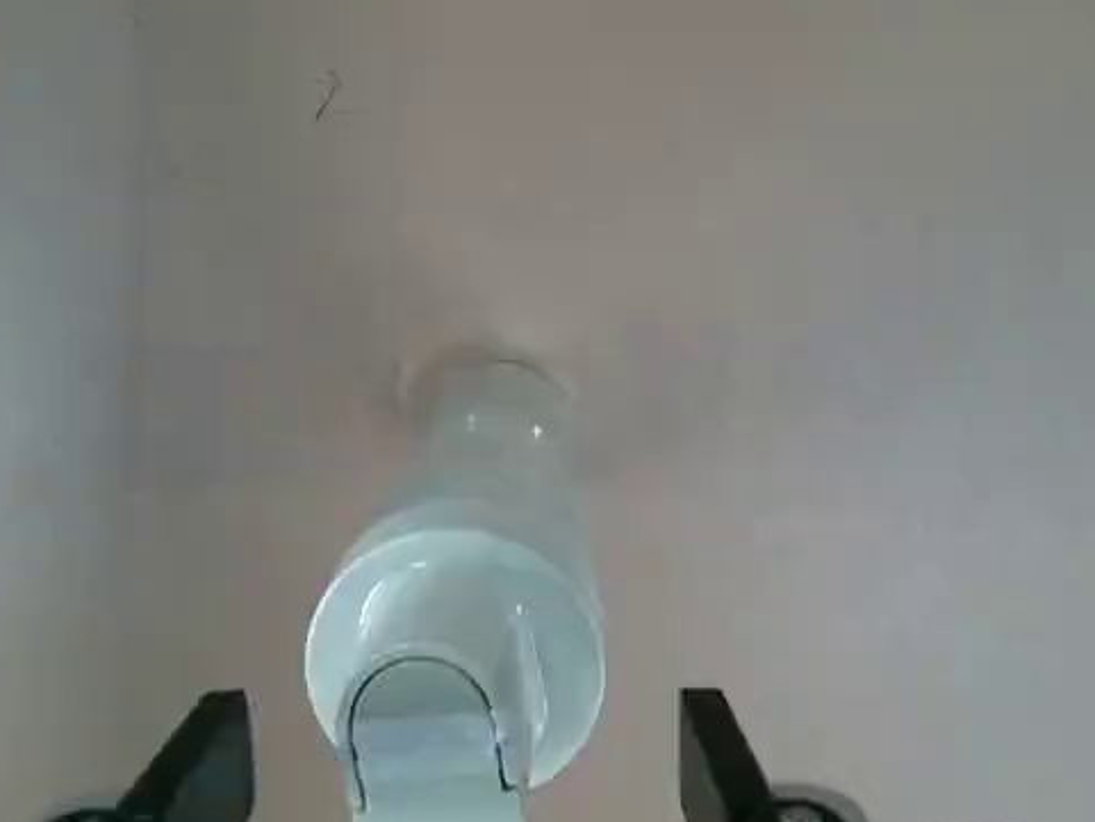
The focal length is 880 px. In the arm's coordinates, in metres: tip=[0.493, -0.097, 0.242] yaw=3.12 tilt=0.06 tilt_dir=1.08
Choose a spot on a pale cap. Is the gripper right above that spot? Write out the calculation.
Pale cap: pixel (445, 750)
Spot straight below the gripper: (471, 708)
Gap right in the image ≈ -0.003 m
Gap up in the image ≈ 0.001 m
Image right, in the arm's axes = (cos(yaw), sin(yaw)) = (cos(3.12), sin(3.12)) = (-1.000, 0.022)
Image up, in the arm's axes = (-sin(yaw), cos(yaw)) = (-0.022, -1.000)
Move = gap right · image right + gap up · image up = -0.003 · (-1.000, 0.022) + 0.001 · (-0.022, -1.000) = (0.003, -0.001) m
Goal = tip + move = (0.493, -0.097) + (0.003, -0.001) = (0.496, -0.098) m
Distance to move = √(0.003² + (-0.001)²) = 0.003 m
Lined up (within 0.02 m)? 0.003 < 0.02, so yes
